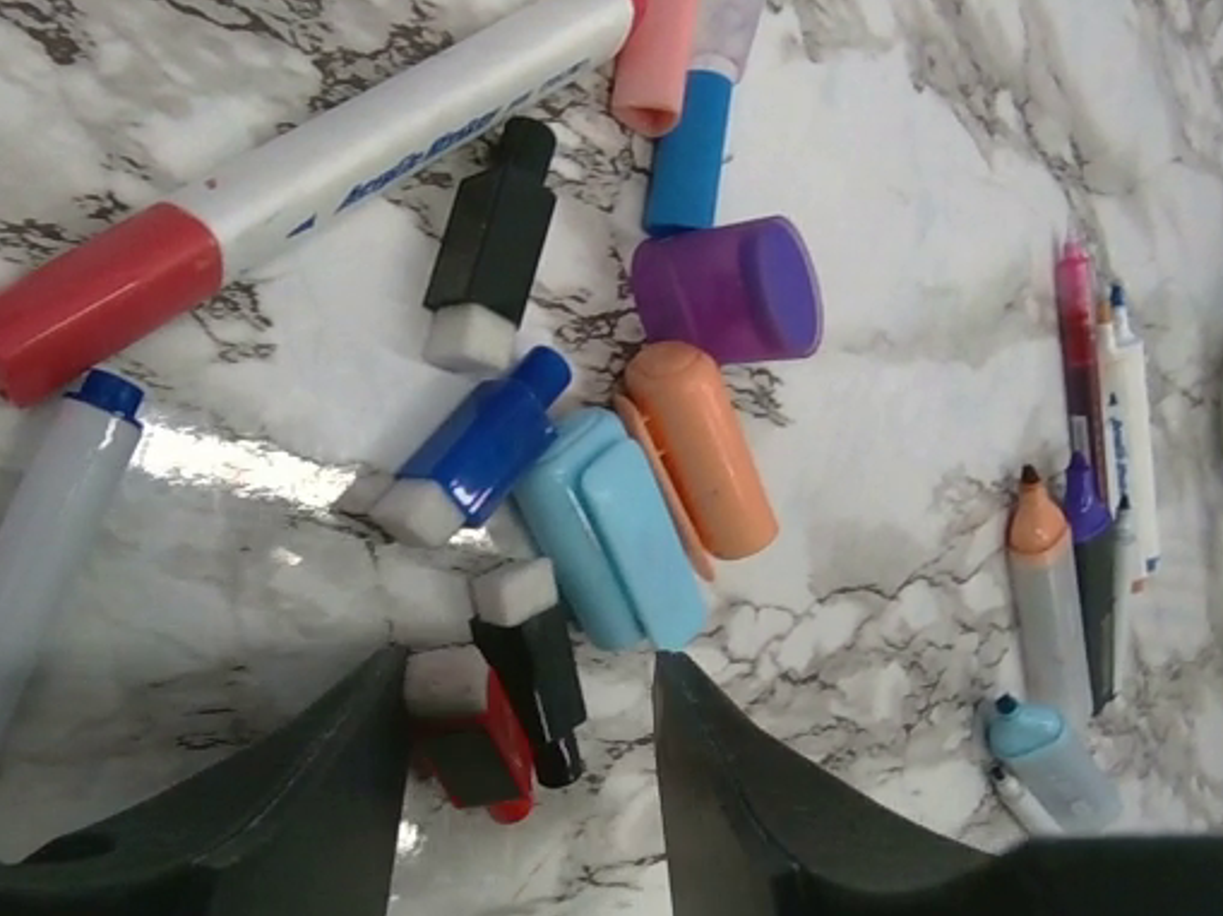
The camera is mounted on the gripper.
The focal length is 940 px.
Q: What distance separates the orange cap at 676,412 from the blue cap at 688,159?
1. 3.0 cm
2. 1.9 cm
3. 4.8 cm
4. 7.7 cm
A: 3
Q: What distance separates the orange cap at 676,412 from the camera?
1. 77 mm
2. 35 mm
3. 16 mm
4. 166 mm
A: 4
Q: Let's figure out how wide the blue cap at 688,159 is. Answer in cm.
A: 1.3 cm
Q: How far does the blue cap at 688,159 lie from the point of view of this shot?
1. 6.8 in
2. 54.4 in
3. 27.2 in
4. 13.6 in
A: 1
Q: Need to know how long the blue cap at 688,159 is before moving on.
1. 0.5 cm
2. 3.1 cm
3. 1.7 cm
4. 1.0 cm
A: 2
